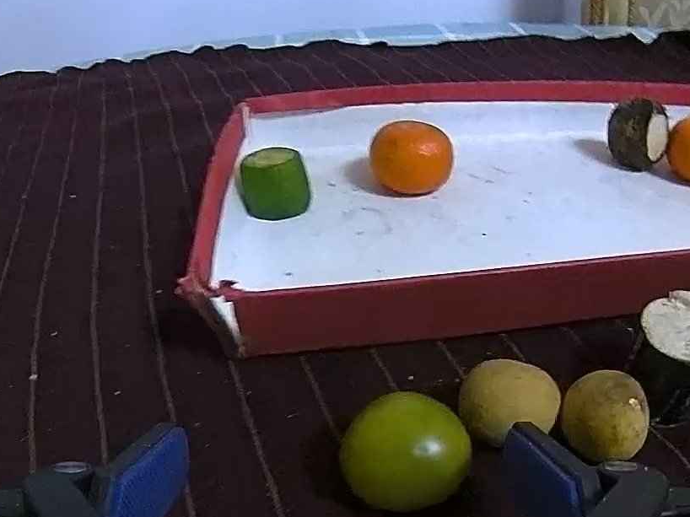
The round green fruit at [406, 449]: how wide in inches? Number only.
1.3
quick check: the round green fruit at [406, 449] or the shallow red-rimmed white tray at [537, 232] closer to cam?
round green fruit
